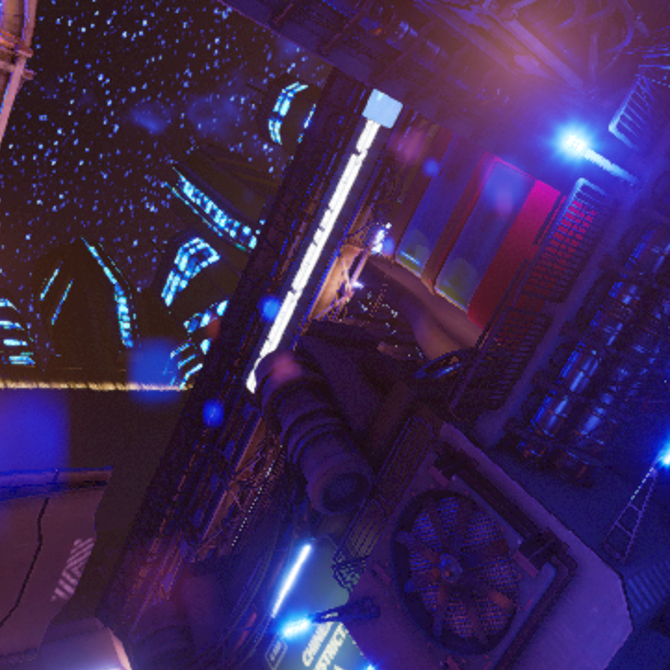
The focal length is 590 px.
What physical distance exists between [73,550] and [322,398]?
55.8ft

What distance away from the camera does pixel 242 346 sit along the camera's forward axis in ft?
183

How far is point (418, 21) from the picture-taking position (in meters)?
14.5

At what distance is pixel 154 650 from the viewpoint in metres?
32.3

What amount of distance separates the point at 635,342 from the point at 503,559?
661 cm

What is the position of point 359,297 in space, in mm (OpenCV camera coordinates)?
(2852, -4658, 69015)

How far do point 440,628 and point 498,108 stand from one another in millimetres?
14727

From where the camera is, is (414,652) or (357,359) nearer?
(414,652)

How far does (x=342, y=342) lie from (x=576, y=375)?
57.6 ft

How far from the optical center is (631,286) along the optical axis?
1512 centimetres

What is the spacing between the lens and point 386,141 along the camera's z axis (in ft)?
148

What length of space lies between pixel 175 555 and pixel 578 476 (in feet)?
176

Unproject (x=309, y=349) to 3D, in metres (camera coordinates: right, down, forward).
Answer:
(-1.27, 0.58, 29.76)

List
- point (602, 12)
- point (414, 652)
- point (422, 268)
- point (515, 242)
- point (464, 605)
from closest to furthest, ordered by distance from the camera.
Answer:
point (602, 12) → point (464, 605) → point (414, 652) → point (515, 242) → point (422, 268)

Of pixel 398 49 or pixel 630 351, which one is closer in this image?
pixel 398 49

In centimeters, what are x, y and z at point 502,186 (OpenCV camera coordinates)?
(1151, -1036, 3989)

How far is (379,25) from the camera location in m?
13.7

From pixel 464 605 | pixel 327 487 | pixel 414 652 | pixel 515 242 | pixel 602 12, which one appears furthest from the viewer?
pixel 515 242

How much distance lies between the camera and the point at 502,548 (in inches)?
586

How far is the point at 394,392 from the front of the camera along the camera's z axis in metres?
24.4

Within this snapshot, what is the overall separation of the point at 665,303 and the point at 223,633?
26.5 m

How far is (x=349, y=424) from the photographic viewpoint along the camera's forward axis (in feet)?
82.7
